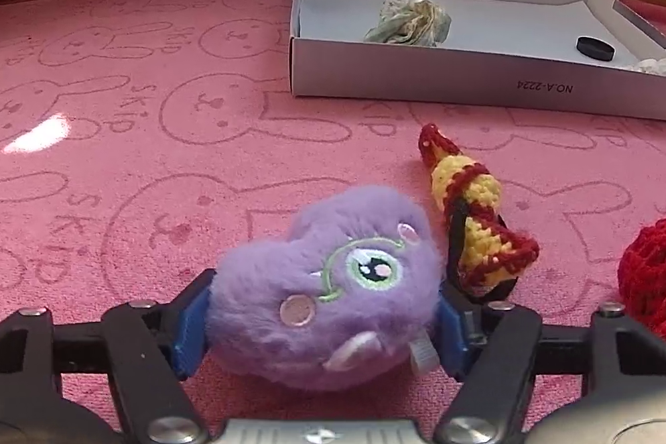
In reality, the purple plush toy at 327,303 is 3 inches wide.
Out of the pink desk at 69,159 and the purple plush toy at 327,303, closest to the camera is the purple plush toy.
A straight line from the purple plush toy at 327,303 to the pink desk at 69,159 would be 7 inches long.
